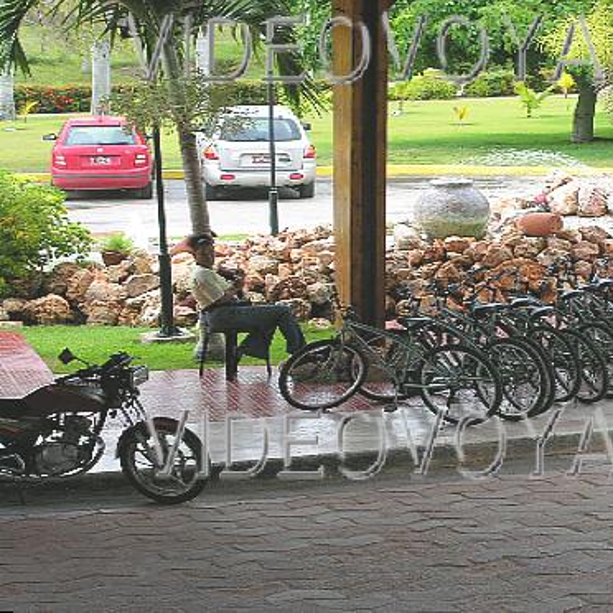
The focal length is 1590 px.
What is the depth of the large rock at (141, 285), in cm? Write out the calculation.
Endpoints: (124, 290), (158, 277)
Real span ≈ 40.2 cm
Apparent span = sqrt((158 - 124)^2 + (290 - 277)^2) = 36 px
Distance from the camera = focal length * real span / apparent span = 1590 * 40.2 / 36 = 1775.5 cm
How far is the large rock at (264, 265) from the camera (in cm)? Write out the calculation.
Endpoints: (247, 263), (277, 264)
Real span ≈ 33.7 cm
Apparent span = sqrt((277 - 247)^2 + (264 - 263)^2) = 30 px
Distance from the camera = focal length * real span / apparent span = 1590 * 33.7 / 30 = 1786.1 cm
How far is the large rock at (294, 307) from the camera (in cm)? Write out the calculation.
Endpoints: (280, 300), (307, 319)
Real span ≈ 35.3 cm
Apparent span = sqrt((307 - 280)^2 + (319 - 300)^2) = 33 px
Distance from the camera = focal length * real span / apparent span = 1590 * 35.3 / 33 = 1700.8 cm
